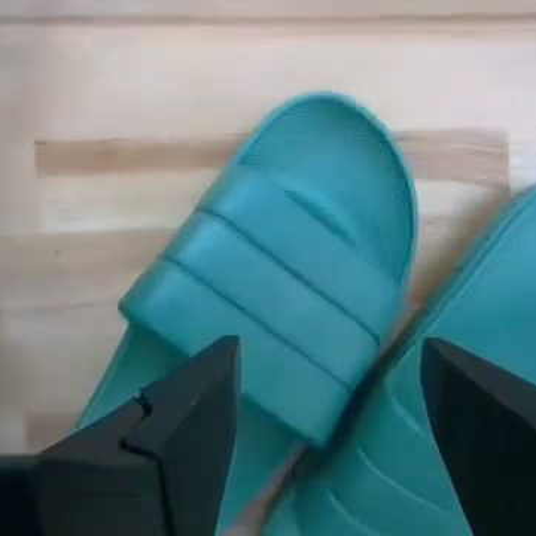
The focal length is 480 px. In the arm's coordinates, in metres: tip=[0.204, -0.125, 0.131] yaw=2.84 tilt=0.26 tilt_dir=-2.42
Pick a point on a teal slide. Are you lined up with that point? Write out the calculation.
Teal slide: at (279, 273)
Where the gripper would land: (286, 294)
Error right in the image ≈ -0.003 m
Error up in the image ≈ 0.009 m
Image right, in the arm's axes = (cos(yaw), sin(yaw)) = (cos(2.84), sin(2.84)) = (-0.955, 0.297)
Image up, in the arm's axes = (-sin(yaw), cos(yaw)) = (-0.297, -0.955)
Move = error right · image right + error up · image up = -0.003 · (-0.955, 0.297) + 0.009 · (-0.297, -0.955) = (0.000, -0.009) m
Target = tip + move = (0.204, -0.125) + (0.000, -0.009) = (0.204, -0.134) m
Length of the move = √(0.000² + (-0.009)²) = 0.009 m
Lined up (within 0.02 m)? 0.009 < 0.02, so yes
